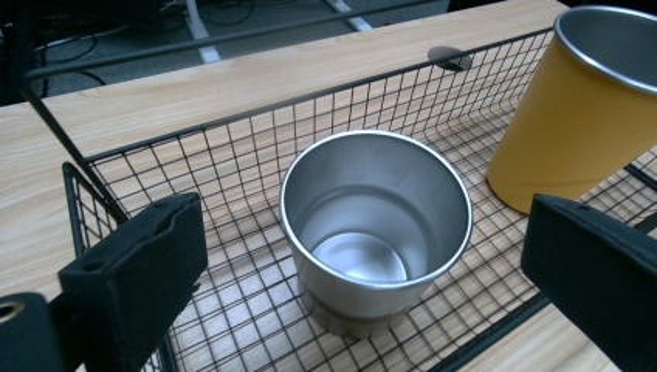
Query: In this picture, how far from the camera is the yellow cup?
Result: 17 centimeters
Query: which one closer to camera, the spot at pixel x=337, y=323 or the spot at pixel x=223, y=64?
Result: the spot at pixel x=337, y=323
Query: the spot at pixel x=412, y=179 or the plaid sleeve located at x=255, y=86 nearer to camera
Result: plaid sleeve not found
